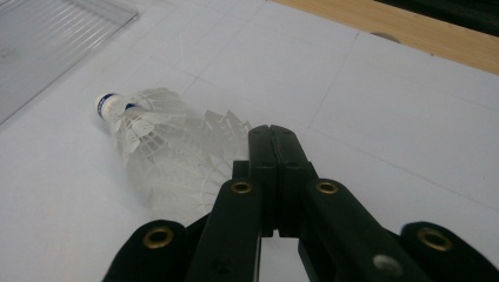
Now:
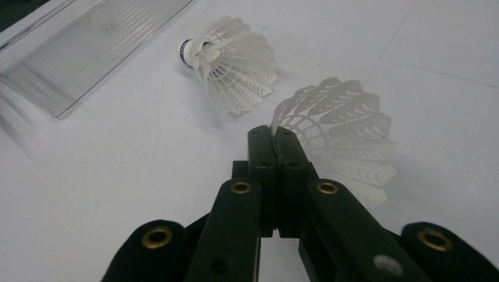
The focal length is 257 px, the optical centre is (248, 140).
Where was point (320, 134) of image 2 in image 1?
hidden
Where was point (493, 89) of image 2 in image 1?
[397, 169]
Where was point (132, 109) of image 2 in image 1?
[37, 174]
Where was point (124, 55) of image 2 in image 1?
[27, 96]
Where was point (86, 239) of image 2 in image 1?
out of view
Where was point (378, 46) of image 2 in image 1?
[307, 113]
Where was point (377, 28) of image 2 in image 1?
[306, 92]
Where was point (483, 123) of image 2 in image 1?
[388, 205]
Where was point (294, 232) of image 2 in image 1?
on the gripper
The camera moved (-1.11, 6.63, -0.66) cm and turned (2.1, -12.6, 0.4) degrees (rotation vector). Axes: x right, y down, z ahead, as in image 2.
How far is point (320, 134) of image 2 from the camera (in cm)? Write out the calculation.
In image 1: hidden, so can't triangulate
Depth ~ 14.5 cm
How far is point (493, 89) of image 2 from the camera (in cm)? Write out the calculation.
In image 1: (397, 169)
Lens distortion: small
With the camera's turn undone = (397, 169) rotated by (-2.1, 12.6, -0.4) degrees = (487, 183)
Parallax in y = 183 - 89 = 94 px
Pixels from centre = 183 - 140 = 43 px
Depth = (focal length * move down - pixels from centre * move ahead) / parallax = (257 * 6.63 - 43 * (-0.66)) / 94 = (1703.91 - (-28.38)) / 94 = 1732.29 / 94 = 18.4 cm
